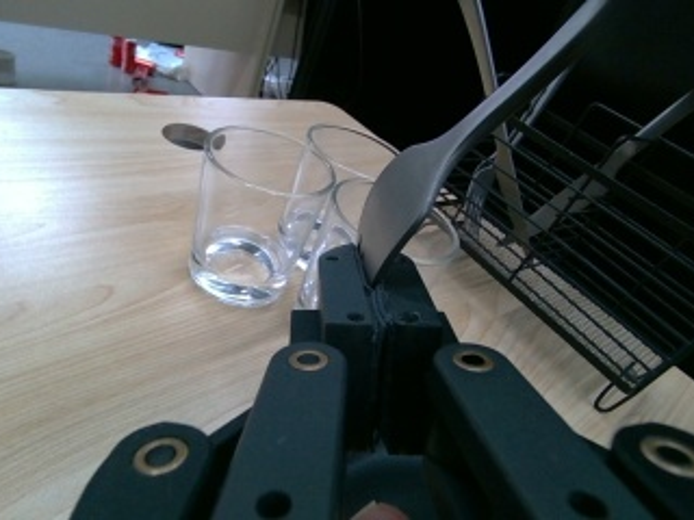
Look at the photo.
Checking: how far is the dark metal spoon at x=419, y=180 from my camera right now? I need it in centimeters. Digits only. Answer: 9.4
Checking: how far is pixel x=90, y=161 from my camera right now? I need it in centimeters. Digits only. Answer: 33.7
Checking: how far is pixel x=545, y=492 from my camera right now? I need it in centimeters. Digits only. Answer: 5.0
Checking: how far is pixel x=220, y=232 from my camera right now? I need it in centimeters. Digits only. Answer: 25.0
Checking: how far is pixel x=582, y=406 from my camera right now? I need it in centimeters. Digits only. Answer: 32.8
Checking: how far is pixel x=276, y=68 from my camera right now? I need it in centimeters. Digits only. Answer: 195.2
